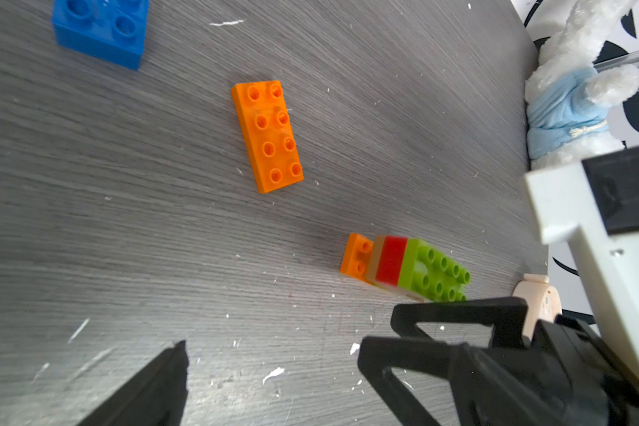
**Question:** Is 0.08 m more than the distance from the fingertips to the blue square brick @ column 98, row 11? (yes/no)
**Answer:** No

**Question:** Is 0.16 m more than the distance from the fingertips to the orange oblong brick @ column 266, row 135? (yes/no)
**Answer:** Yes

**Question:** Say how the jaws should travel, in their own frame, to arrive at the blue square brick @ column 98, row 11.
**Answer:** 0.093 m left; 0.102 m up; 0.082 m forward

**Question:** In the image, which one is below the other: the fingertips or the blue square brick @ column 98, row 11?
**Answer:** The fingertips

